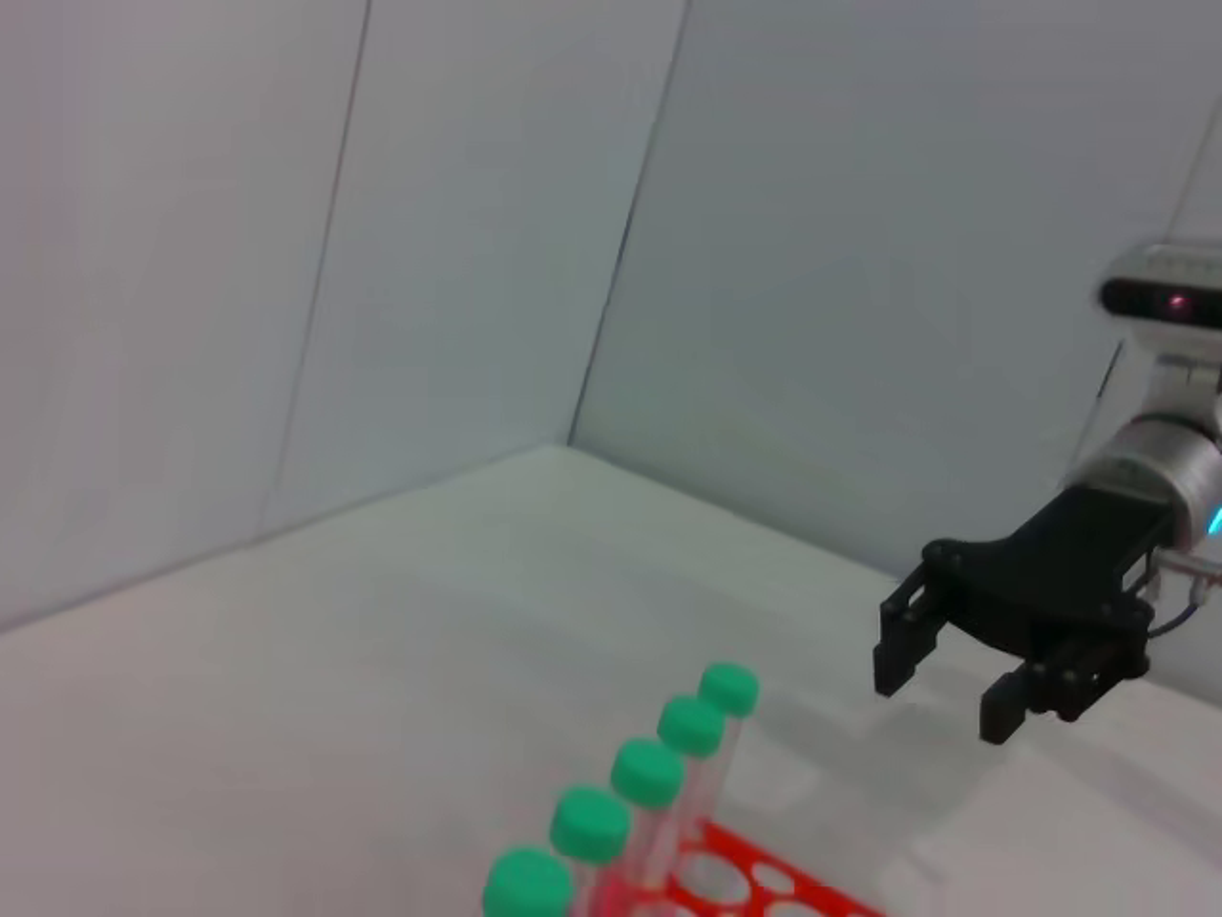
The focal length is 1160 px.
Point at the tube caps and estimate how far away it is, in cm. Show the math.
Pixel: (650, 772)
Edge pixels: (617, 758), (678, 789)
Span in pixels = sqrt((678 - 617)^2 + (789 - 758)^2) = 68 px
True span ≈ 2.0 cm
Depth = focal length * true span / span in pixels = 1160 * 2.0 / 68 = 34.1 cm
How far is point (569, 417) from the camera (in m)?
0.989
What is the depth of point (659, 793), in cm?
33.2
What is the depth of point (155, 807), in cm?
43.1
